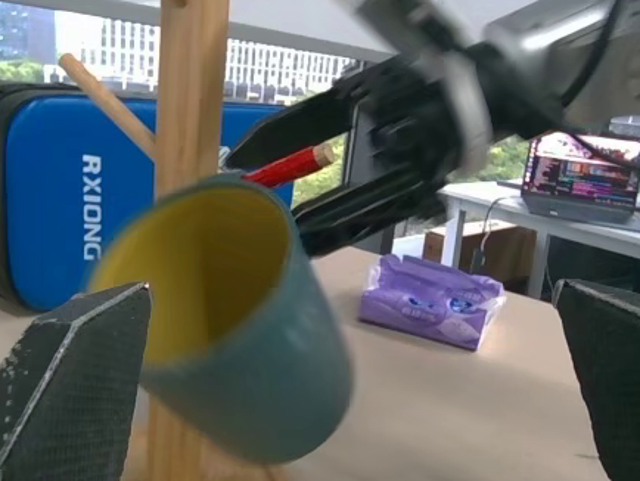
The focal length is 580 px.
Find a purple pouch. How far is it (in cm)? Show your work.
Location: (428, 300)
Edges: (367, 283), (492, 317)
Apparent span = √((492 - 367)² + (317 - 283)²) = 130 px
True span ≈ 12.0 cm
Distance = focal length · true span / apparent span = 580 · 12.0 / 130 = 53.5 cm
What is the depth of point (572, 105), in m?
0.279
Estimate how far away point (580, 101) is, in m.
0.277
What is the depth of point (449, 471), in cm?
35.6
